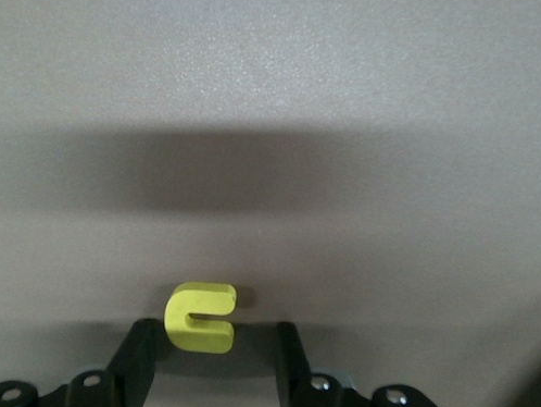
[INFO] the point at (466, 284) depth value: 15.4 centimetres
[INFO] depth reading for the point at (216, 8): 13.4 centimetres
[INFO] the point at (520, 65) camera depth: 14.0 centimetres
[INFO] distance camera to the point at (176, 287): 15.0 centimetres
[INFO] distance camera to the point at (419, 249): 15.1 centimetres
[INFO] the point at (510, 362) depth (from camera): 15.9 centimetres
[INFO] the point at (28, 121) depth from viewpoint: 13.9 centimetres
